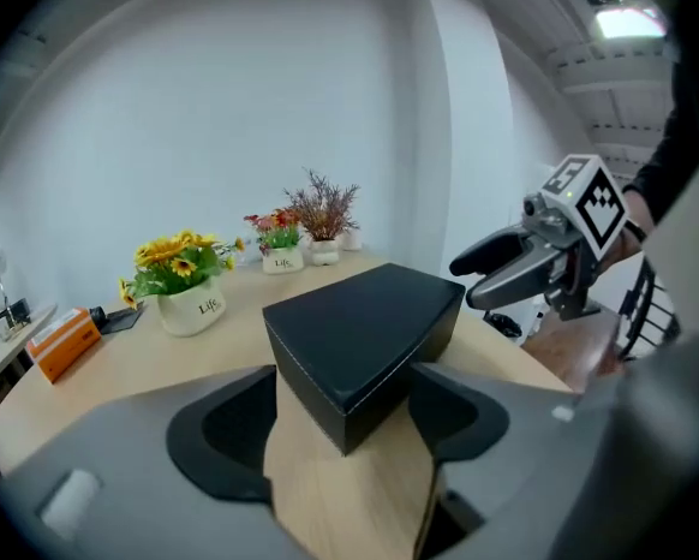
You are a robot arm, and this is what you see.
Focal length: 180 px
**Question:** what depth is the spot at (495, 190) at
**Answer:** Somewhere near 0.742 meters.

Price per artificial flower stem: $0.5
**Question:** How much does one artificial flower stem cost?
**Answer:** $0.5 per stem

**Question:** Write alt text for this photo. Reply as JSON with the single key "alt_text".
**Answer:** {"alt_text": "Wrist view of a gripper at a wooden table with a box, potted flowers along the back and a second gripper on the right"}

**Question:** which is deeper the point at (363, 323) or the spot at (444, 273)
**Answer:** The more distant is the spot at (444, 273).

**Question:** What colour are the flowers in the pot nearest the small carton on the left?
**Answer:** The flowers are yellow.

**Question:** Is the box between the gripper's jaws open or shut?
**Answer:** Shut

